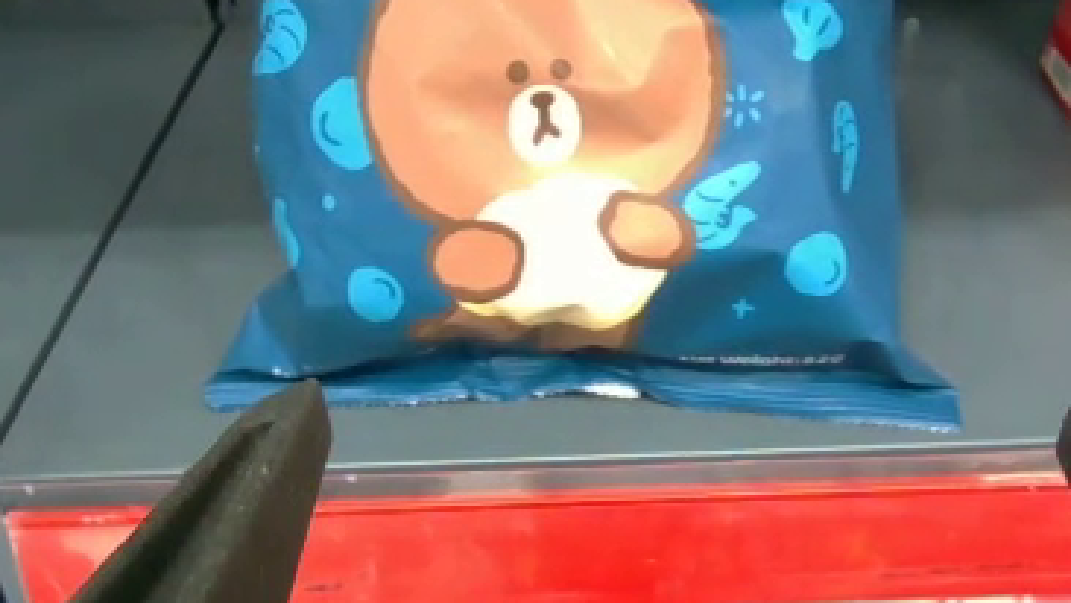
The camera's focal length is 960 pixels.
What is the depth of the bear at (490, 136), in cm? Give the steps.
Physical size ≈ 8.4 cm
Edge pixels: (370, 136), (715, 136)
Size in the image = 715 - 370 = 345 px
Distance = focal length * physical size / size in the image = 960 * 8.4 / 345 = 23.4 cm
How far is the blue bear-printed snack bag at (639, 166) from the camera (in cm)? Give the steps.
Physical size ≈ 16.8 cm
Edge pixels: (257, 154), (898, 175)
Size in the image = sqrt((898 - 257)^2 + (175 - 154)^2) = 641 px
Distance = focal length * physical size / size in the image = 960 * 16.8 / 641 = 25.2 cm
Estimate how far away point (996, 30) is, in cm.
43.1
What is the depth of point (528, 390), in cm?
27.4
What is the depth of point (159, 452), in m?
0.27
